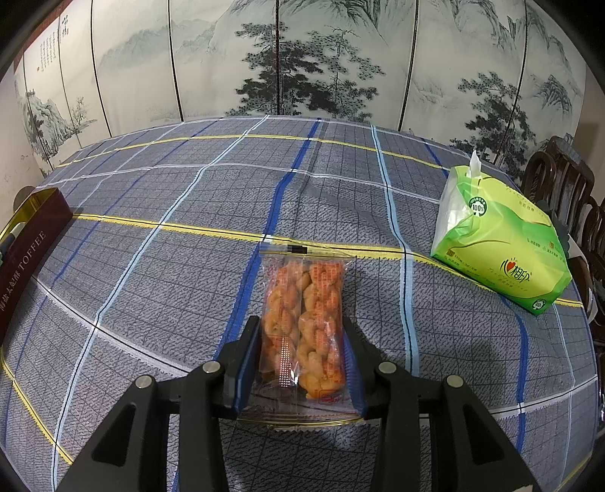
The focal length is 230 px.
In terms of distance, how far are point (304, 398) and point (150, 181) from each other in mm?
290

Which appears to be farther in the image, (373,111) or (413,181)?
(373,111)

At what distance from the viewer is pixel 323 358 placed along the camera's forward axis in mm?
94

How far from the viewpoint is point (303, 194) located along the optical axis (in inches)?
8.20

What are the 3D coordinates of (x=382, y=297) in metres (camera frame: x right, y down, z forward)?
(0.054, 0.023, 0.141)

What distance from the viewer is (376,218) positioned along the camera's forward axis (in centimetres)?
19.0

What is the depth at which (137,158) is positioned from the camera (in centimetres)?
30.2

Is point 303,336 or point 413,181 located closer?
point 303,336

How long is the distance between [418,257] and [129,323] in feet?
0.672

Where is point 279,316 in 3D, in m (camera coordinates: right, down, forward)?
(-0.009, 0.025, 0.106)

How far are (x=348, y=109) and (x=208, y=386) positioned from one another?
3.100 ft

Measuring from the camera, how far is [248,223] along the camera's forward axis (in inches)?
7.18

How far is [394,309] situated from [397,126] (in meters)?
0.925

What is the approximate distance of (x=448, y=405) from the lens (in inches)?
1.99

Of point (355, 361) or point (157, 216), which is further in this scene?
point (157, 216)

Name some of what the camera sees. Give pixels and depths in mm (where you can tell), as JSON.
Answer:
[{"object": "green tissue pack", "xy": [499, 242]}, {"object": "tablecloth", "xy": [151, 197], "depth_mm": 214}, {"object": "bench", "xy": [189, 265], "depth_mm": 155}, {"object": "folding screen", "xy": [303, 57]}, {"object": "twist-snack bag", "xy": [306, 322], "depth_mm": 105}]

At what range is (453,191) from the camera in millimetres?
148

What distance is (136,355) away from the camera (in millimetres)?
109
